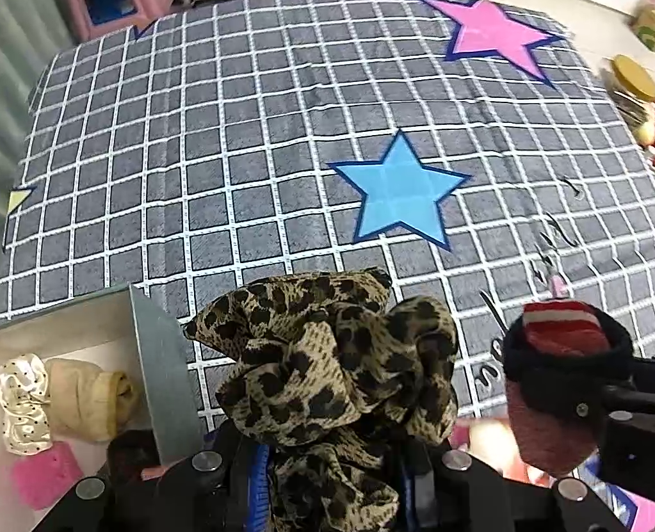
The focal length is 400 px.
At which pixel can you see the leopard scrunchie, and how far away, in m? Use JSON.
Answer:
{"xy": [332, 382], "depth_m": 0.078}

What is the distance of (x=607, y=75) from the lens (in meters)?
0.52

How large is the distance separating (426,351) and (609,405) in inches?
2.85

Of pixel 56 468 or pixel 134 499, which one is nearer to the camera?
pixel 134 499

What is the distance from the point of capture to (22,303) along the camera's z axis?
12.04 inches

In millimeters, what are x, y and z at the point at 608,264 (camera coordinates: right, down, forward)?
(292, -6, 334)

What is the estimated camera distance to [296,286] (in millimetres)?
102

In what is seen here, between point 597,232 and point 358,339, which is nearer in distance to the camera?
point 358,339

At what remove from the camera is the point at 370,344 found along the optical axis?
8.6cm

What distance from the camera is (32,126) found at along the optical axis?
378 millimetres

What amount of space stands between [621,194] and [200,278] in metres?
0.47

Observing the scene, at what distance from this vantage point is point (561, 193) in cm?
36.1

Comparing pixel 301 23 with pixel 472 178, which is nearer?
pixel 472 178

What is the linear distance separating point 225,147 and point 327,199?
0.378 feet

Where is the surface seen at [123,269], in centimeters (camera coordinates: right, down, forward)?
(-18.3, 0.2, 32.1)

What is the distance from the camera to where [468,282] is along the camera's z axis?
324mm

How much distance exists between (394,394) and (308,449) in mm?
23

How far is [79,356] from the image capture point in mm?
288
